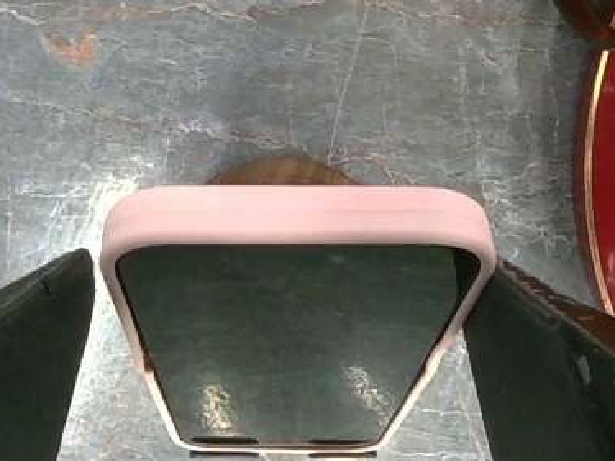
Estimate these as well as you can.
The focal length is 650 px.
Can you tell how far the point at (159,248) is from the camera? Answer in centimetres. 11.3 centimetres or so.
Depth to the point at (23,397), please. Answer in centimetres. It's about 11.0 centimetres away.
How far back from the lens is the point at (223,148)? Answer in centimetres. Looks like 24.6 centimetres.
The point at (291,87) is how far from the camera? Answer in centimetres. 24.6 centimetres.
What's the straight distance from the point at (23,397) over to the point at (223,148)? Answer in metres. Straight line: 0.150 metres.
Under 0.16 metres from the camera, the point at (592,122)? No
